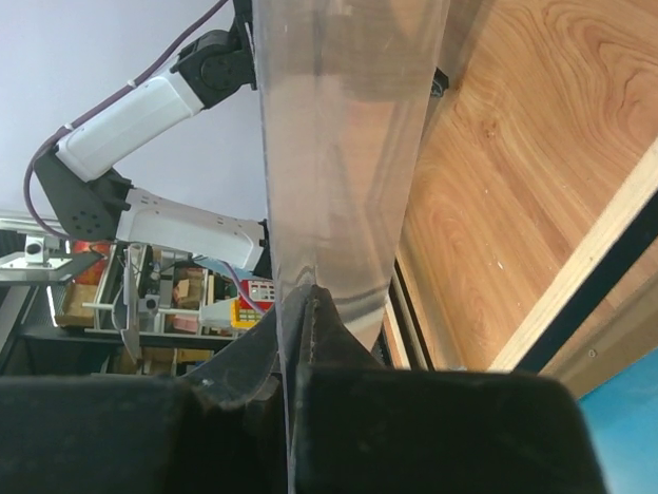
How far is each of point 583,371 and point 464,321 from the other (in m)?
0.137

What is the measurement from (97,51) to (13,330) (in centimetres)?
484.7

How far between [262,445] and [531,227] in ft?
1.070

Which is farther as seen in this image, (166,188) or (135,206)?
(166,188)

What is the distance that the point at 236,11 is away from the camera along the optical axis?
45.8cm

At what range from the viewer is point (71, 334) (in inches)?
187.25

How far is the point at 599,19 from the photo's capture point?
302 mm

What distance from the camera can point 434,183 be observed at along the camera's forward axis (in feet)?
1.610

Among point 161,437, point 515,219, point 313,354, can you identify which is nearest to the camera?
point 161,437

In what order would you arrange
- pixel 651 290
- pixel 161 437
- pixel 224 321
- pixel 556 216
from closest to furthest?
pixel 161 437, pixel 651 290, pixel 556 216, pixel 224 321

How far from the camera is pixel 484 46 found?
42.8cm

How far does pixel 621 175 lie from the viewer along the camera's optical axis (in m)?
0.274

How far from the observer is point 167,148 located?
888mm

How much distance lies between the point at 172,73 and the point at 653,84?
421mm

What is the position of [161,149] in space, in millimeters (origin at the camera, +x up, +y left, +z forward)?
(194, 332, 887)

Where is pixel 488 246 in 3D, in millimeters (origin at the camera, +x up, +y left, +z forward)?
(1, -137, 390)

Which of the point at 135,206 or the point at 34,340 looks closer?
the point at 135,206

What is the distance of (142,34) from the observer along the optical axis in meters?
0.734

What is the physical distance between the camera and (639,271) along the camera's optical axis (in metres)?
0.255

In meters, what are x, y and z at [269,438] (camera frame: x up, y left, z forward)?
(-0.028, 0.009, 0.067)

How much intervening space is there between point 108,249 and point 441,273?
2.765 ft

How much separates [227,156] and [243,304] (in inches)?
14.94

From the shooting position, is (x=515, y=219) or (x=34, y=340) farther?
(x=34, y=340)
